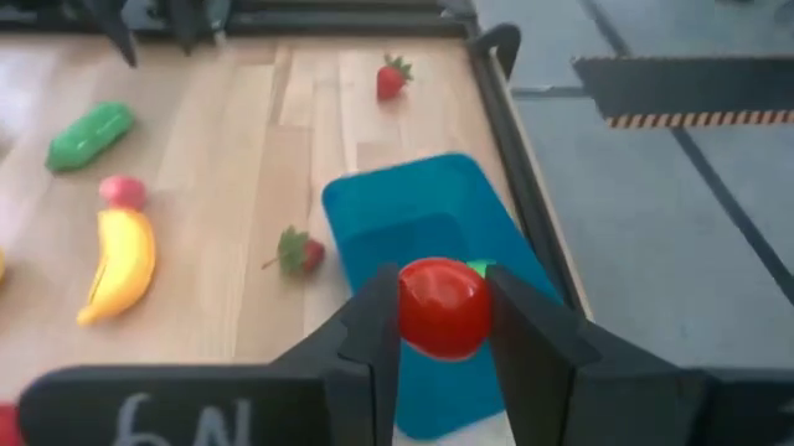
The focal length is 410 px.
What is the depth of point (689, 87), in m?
1.91
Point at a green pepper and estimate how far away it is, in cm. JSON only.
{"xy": [103, 125], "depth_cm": 37.8}
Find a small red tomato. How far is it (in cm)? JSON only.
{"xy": [444, 299], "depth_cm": 9.5}
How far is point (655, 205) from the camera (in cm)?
149.3
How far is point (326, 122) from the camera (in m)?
0.43
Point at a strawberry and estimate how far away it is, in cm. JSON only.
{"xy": [395, 76], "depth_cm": 43.8}
